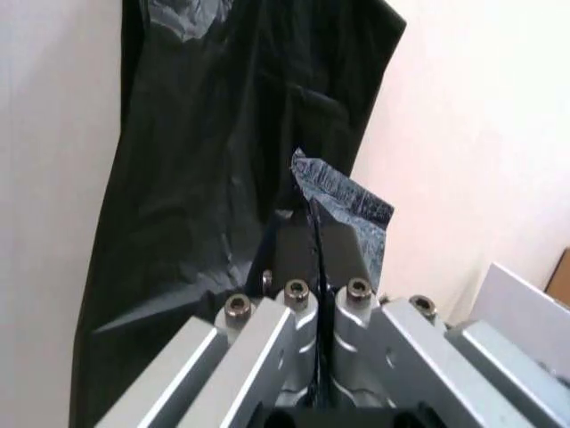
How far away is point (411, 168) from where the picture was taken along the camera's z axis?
22.54 inches

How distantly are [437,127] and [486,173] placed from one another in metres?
0.28

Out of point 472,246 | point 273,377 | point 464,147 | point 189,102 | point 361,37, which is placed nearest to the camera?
point 273,377

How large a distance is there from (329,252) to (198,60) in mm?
193

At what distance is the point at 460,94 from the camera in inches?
22.81

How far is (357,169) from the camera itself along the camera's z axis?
49.6cm

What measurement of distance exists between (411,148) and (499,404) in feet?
1.81

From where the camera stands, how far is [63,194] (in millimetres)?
293

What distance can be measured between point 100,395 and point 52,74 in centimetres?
23.1

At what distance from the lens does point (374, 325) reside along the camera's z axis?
0.08 metres

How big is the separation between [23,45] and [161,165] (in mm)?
136

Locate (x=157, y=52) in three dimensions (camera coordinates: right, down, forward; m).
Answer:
(-0.095, -0.094, 0.220)

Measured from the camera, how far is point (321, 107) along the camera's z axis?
36.3 cm

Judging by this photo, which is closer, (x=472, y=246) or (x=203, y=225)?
(x=203, y=225)

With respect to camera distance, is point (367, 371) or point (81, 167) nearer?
point (367, 371)

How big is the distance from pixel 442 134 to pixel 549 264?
112.8 cm

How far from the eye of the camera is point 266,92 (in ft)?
1.04

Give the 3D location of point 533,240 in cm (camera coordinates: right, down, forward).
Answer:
(97.3, 7.1, 110.2)

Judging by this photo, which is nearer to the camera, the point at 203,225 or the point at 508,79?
the point at 203,225

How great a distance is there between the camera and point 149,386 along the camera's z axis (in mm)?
64

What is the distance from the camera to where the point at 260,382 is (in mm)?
67

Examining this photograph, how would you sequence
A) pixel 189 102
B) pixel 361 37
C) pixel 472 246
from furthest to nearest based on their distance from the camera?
1. pixel 472 246
2. pixel 361 37
3. pixel 189 102

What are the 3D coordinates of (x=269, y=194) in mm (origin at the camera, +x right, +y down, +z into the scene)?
(-16, -20, 364)
